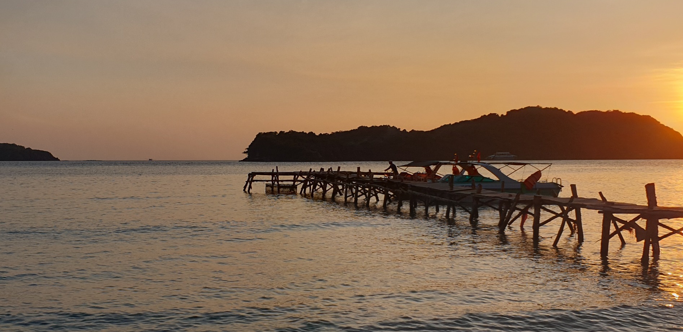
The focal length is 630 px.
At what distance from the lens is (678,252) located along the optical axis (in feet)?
73.1

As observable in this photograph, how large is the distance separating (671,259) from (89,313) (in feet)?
57.9

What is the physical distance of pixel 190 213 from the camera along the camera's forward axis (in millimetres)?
39211

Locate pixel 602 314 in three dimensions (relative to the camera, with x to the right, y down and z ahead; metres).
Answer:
(5.17, 2.95, 12.59)

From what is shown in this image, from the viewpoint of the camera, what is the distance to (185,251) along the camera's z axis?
74.0 ft

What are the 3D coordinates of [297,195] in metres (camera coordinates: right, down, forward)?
(-4.27, 2.87, 61.12)

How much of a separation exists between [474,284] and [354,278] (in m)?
3.10

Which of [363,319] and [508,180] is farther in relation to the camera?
[508,180]

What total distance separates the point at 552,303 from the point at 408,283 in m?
3.65

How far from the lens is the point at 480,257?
20.9 m

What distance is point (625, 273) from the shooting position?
18038mm

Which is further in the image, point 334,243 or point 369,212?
point 369,212

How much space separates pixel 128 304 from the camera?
13.7 m

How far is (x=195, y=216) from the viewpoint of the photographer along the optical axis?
37.4m

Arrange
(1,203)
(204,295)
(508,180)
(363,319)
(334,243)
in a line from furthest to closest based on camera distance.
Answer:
1. (1,203)
2. (508,180)
3. (334,243)
4. (204,295)
5. (363,319)

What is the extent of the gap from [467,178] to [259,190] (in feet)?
114

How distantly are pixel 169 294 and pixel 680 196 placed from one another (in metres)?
56.9

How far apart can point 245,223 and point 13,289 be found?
17895mm

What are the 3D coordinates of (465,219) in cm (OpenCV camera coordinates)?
(707, 307, 3635)

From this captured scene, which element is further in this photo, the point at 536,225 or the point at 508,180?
the point at 508,180

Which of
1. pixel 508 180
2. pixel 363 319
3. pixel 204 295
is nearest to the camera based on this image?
pixel 363 319

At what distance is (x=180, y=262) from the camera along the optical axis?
1997cm

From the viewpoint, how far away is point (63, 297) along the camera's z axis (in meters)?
14.5
